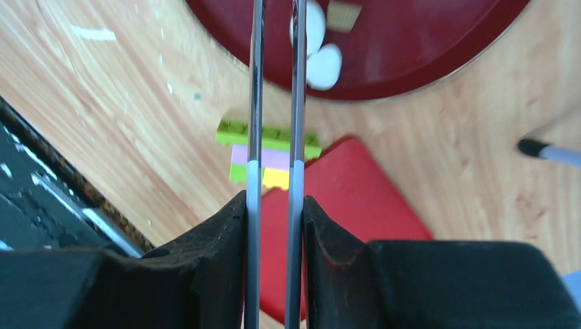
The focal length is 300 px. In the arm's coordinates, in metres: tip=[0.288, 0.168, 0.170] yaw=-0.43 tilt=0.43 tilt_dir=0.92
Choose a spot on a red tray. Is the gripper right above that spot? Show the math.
Red tray: at (412, 40)
Where the gripper would land: (268, 112)
Offset right in the image ≈ 0.129 m
Offset up in the image ≈ 0.062 m
Image right, in the arm's axes = (cos(yaw), sin(yaw)) = (cos(-0.43), sin(-0.43)) = (0.909, -0.417)
Image up, in the arm's axes = (-sin(yaw), cos(yaw)) = (0.417, 0.909)
Move = offset right × image right + offset up × image up = 0.129 × (0.909, -0.417) + 0.062 × (0.417, 0.909) = (0.143, 0.003) m
Goal = tip + move = (0.288, 0.168) + (0.143, 0.003) = (0.431, 0.171) m
Distance to move = √(0.143² + 0.003²) = 0.143 m
Lined up (within 0.02 m)? 0.143 ≥ 0.02, so no
